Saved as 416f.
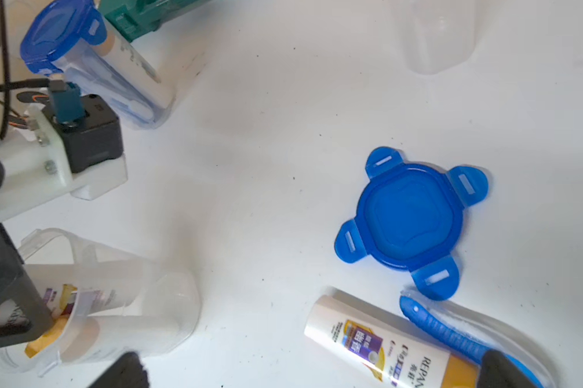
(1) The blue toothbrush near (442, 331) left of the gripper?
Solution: no
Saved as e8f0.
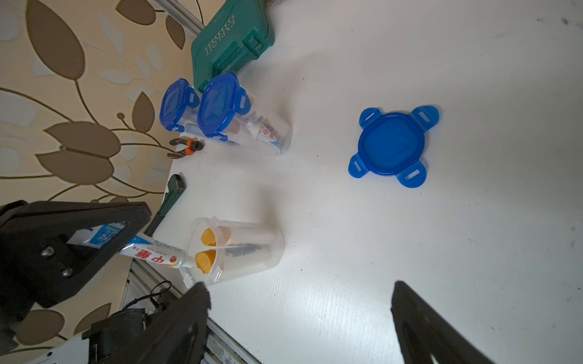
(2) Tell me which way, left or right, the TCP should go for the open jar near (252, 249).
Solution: left
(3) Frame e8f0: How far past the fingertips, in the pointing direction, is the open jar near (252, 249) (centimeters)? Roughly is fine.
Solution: around 16 centimeters
